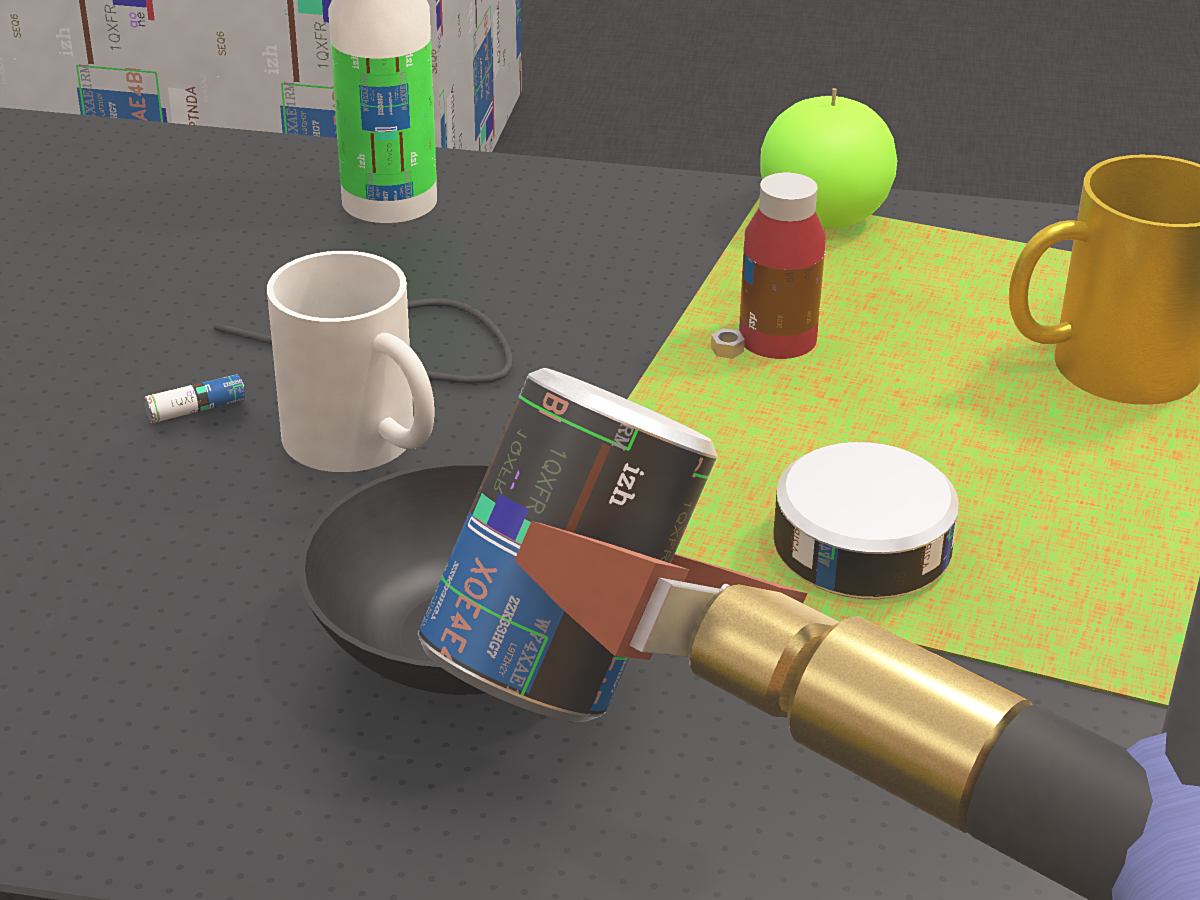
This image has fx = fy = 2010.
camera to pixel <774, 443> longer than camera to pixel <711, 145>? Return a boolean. false
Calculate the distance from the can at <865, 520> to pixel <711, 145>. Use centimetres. 217.7 cm
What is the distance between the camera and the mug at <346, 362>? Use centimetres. 97.2 cm
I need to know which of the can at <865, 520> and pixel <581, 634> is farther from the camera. the can at <865, 520>
